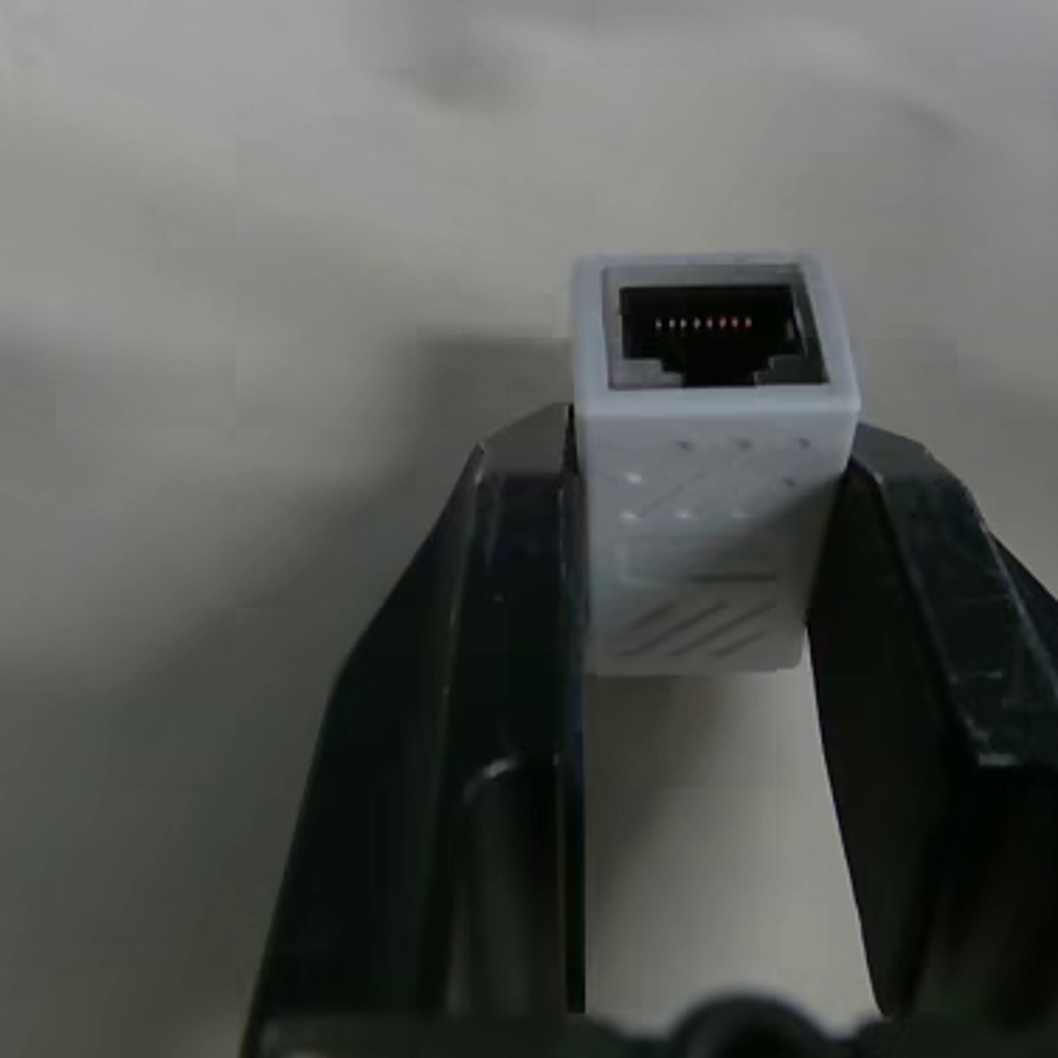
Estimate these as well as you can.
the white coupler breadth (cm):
2.0
